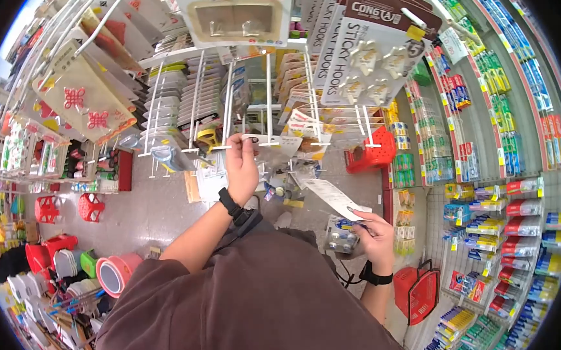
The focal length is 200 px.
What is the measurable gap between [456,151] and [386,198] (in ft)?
2.690

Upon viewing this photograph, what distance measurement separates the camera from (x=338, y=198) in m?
0.465

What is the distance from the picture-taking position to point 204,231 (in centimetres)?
37.2

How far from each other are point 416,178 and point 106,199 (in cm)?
294.8

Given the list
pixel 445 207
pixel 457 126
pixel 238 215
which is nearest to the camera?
pixel 238 215

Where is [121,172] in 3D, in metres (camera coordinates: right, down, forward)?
(-1.367, -0.029, 1.323)

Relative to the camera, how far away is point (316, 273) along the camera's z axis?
31.8cm

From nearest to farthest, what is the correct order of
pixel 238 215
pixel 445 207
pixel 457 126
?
1. pixel 238 215
2. pixel 457 126
3. pixel 445 207

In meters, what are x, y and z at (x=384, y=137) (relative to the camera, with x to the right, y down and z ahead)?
(0.756, -0.274, 1.299)

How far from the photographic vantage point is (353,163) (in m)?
1.486

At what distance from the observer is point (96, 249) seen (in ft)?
4.379

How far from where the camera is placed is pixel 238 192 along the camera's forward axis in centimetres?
38.9

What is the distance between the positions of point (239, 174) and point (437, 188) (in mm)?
1700

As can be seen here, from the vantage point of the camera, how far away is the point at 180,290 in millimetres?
210

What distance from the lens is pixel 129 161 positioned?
4.639 feet

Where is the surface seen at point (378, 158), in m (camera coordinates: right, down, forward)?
(0.712, -0.120, 1.321)

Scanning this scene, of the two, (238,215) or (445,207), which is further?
(445,207)

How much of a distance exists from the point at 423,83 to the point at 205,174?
1.808 metres

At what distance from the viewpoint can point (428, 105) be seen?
1034mm

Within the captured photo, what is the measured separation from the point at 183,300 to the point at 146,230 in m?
1.706

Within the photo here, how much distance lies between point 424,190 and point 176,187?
85.41 inches
